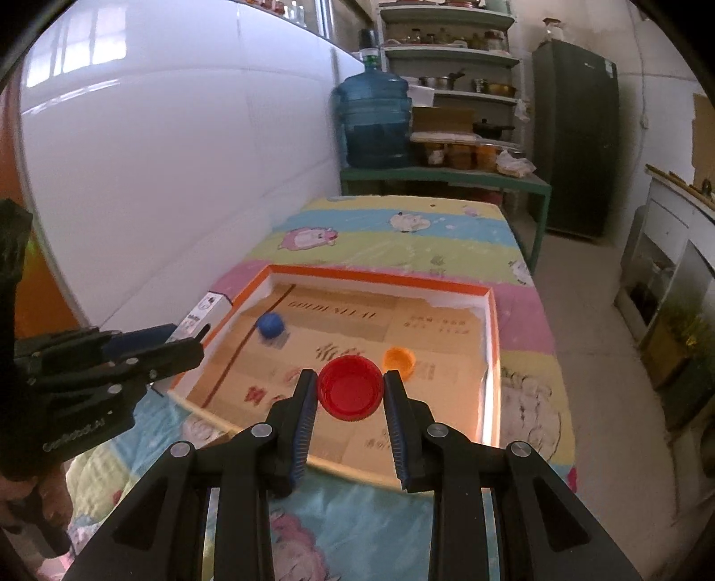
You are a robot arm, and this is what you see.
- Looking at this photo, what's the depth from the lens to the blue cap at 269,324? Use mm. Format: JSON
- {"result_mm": 292}
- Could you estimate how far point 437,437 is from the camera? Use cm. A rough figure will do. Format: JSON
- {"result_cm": 7}
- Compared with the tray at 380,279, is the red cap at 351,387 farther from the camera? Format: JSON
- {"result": false}
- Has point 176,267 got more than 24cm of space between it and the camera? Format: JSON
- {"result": true}
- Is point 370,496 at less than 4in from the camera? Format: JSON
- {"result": false}
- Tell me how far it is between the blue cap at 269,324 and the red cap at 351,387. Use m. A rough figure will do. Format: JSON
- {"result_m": 0.20}
